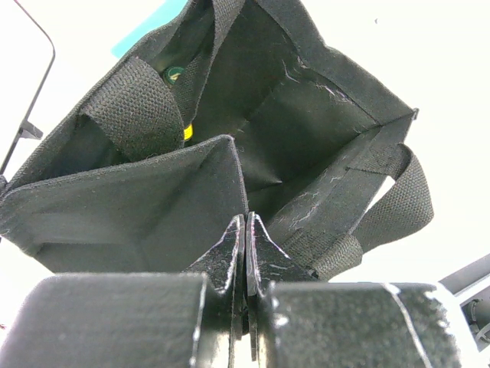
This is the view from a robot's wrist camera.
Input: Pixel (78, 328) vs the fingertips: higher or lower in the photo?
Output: Lower
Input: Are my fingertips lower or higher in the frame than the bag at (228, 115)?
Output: Lower
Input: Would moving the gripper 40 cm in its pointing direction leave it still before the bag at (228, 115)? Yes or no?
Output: No
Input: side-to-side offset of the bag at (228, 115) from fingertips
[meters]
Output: 0.022 m to the left
